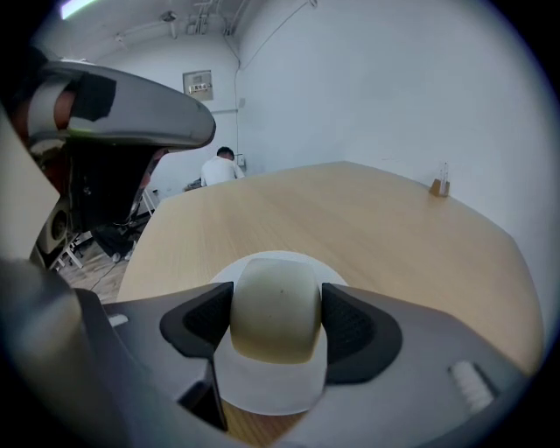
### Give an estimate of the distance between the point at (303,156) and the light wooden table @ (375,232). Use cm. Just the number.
98.0

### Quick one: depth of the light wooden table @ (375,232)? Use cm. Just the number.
21.6

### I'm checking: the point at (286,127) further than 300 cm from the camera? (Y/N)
N

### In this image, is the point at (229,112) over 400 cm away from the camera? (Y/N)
N

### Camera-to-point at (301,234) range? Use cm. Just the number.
23.0

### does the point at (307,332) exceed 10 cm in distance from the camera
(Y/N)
N

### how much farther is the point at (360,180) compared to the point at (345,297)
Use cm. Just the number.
36.3

